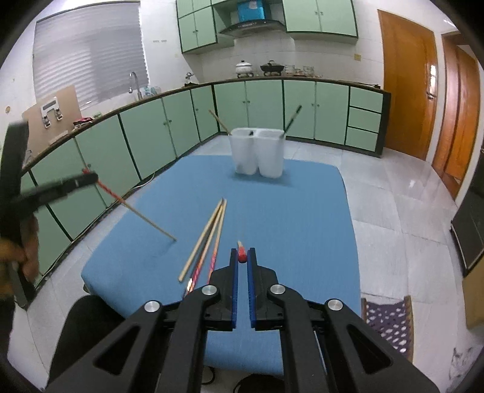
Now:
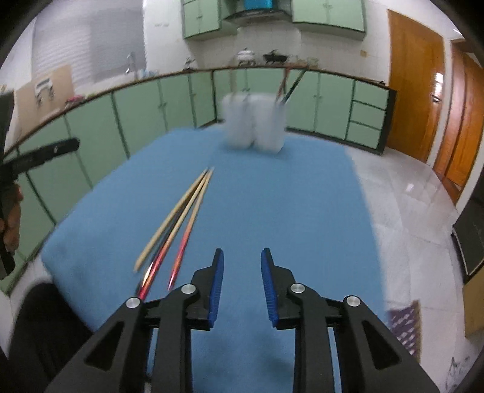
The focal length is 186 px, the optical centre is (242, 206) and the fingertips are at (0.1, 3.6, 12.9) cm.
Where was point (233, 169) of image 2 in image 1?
[243, 196]
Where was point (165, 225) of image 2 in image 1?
[197, 247]
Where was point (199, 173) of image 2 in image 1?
[216, 204]
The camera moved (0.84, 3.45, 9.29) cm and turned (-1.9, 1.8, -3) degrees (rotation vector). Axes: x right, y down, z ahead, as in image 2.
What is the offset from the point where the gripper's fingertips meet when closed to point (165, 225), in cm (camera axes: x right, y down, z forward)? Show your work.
Same point in image 1: (197, 247)
Lens distortion: too large to triangulate
Depth ≈ 24.2 cm
Right of the camera ≈ -10.7 cm
Down from the camera ≈ 2.7 cm
Offset = (right, down, depth) - fingertips = (-10.7, 2.7, 24.2) - (0.1, 3.6, 12.9) = (-10.8, -0.9, 11.3) cm
If I closed now, would that point be between the fingertips? no
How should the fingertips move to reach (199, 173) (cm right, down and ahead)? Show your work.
Same point in image 1: (216, 204)
Lens distortion: too large to triangulate
Depth ≈ 35.2 cm
Right of the camera ≈ -8.3 cm
Down from the camera ≈ -6.4 cm
Offset = (right, down, depth) - fingertips = (-8.3, -6.4, 35.2) - (0.1, 3.6, 12.9) = (-8.4, -10.0, 22.3) cm
If I closed now, would that point be between the fingertips? no
